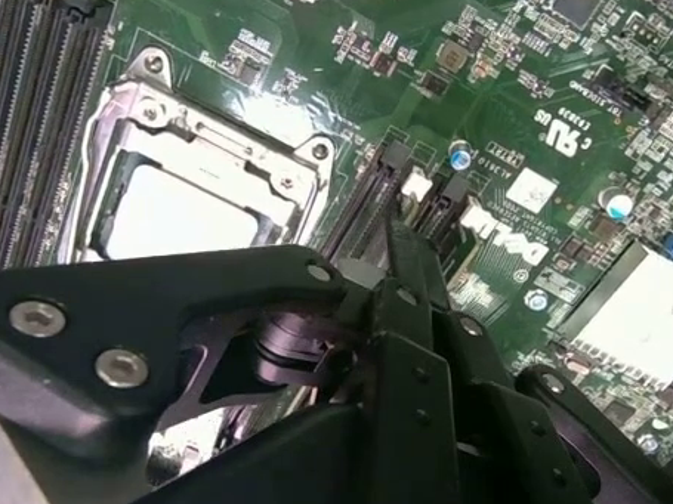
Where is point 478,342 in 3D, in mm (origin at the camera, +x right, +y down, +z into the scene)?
(32, 20, 128)

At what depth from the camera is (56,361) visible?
0.07 meters

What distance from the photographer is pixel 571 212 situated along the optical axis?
0.19 metres

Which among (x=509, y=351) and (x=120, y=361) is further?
(x=509, y=351)

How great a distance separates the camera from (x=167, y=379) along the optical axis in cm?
7.5

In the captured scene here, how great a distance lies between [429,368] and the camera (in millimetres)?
99

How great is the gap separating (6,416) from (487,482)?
0.219 feet

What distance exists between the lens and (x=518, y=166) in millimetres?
187

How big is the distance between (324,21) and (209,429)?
0.17 meters

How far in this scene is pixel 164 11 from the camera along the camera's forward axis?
17.5cm

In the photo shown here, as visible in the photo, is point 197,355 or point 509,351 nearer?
point 197,355

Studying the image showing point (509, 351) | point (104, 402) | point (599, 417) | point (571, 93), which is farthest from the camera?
point (509, 351)

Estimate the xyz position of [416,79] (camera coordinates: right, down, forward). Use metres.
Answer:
(0.024, -0.052, 0.178)

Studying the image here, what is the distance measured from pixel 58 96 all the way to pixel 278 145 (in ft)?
0.23

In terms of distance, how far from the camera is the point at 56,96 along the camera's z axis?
186mm

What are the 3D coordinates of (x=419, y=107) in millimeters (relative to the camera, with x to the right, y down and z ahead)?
(26, -44, 181)

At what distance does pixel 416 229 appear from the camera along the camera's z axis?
195 mm

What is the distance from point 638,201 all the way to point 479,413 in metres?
0.12

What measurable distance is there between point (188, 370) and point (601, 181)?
0.485 feet

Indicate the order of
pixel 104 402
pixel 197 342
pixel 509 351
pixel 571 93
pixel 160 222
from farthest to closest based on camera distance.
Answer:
pixel 509 351, pixel 160 222, pixel 571 93, pixel 197 342, pixel 104 402

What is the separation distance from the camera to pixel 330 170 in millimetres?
191

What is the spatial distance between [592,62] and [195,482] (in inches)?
6.39
